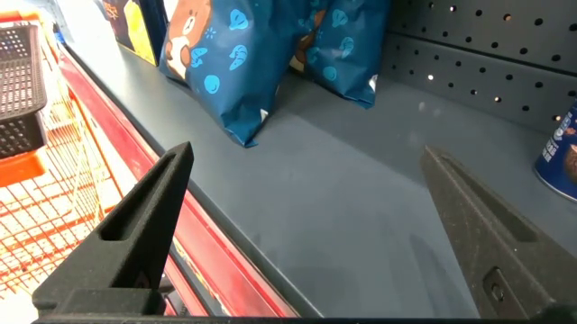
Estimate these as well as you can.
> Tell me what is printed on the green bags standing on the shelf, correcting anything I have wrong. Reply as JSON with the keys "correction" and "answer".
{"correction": "The bags are blue, not green.", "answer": "A brown cartoon animal and light blue designs"}
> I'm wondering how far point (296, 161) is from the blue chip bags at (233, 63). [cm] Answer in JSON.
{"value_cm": 9.9}
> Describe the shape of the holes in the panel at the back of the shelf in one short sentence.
The holes in the back panel are small and round.
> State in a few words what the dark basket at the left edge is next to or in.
In or at the orange wire cart
